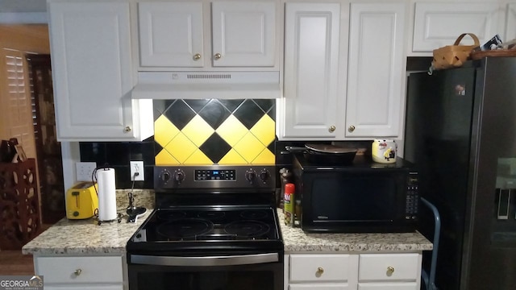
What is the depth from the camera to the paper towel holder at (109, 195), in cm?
194.1
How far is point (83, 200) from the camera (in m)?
1.920
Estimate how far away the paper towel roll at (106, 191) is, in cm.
187.3
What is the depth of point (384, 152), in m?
1.836
